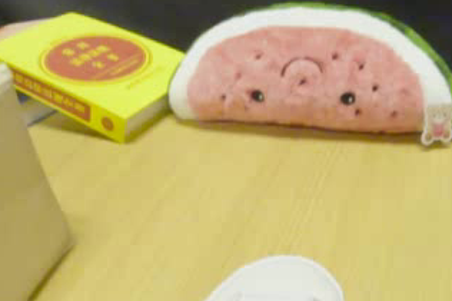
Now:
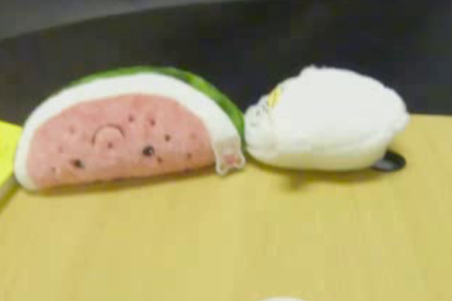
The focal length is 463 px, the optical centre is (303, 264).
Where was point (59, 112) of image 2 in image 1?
[244, 33]
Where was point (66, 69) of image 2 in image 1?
[239, 6]
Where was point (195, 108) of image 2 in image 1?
[410, 61]
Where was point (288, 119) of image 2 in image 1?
out of view
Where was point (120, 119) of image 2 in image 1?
[322, 54]
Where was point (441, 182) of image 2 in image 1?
out of view
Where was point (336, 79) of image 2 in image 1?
out of view
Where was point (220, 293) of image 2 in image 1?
[435, 284]
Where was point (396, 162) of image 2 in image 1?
out of view
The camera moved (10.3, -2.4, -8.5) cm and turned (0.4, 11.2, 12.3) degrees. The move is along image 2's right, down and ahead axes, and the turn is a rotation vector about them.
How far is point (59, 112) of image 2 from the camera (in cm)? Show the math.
Match in image 1: (244, 33)
Lens distortion: too large to triangulate
Estimated depth ≈ 45.8 cm
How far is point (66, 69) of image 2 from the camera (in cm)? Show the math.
Match in image 1: (239, 6)
Lens distortion: too large to triangulate
Estimated depth ≈ 66.5 cm
